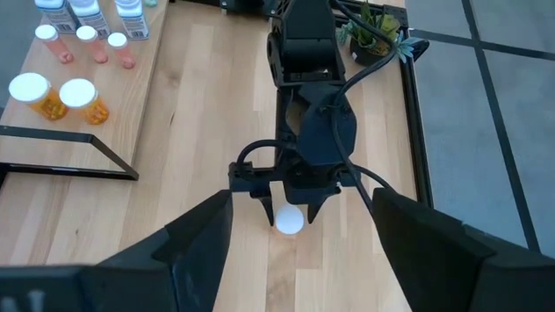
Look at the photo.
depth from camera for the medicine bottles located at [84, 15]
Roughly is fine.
45 cm
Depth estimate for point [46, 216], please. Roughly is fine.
44 cm
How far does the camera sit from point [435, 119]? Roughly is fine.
173 cm
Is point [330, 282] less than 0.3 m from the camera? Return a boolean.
false
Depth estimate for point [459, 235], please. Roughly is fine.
7 cm
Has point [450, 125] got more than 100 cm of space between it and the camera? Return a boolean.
true
